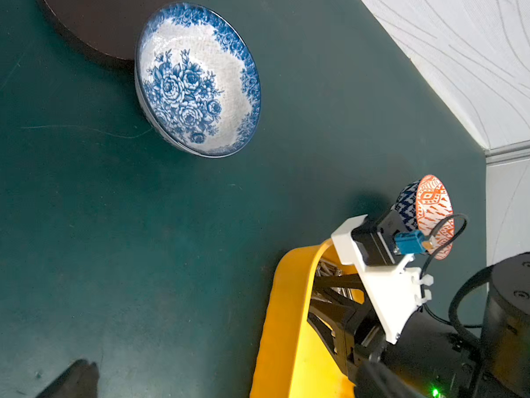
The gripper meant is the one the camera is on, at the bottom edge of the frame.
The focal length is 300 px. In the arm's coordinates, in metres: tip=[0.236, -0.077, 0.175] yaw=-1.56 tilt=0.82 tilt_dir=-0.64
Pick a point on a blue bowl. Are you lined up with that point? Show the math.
Blue bowl: pixel (198, 86)
Spot straight below the gripper: (113, 310)
Gap right in the image ≈ 0.062 m
Gap up in the image ≈ 0.186 m
Image right, in the arm's axes = (cos(yaw), sin(yaw)) = (cos(-1.56), sin(-1.56)) = (0.011, -1.000)
Image up, in the arm's axes = (-sin(yaw), cos(yaw)) = (1.000, 0.011)
Move = gap right * image right + gap up * image up = 0.062 * (0.011, -1.000) + 0.186 * (1.000, 0.011) = (0.187, -0.060) m
Goal = tip + move = (0.236, -0.077) + (0.187, -0.060) = (0.423, -0.137) m
Length of the move = sqrt(0.187^2 + (-0.060)^2) = 0.196 m
Lined up (within 0.02 m)? 0.196 >= 0.02, so no
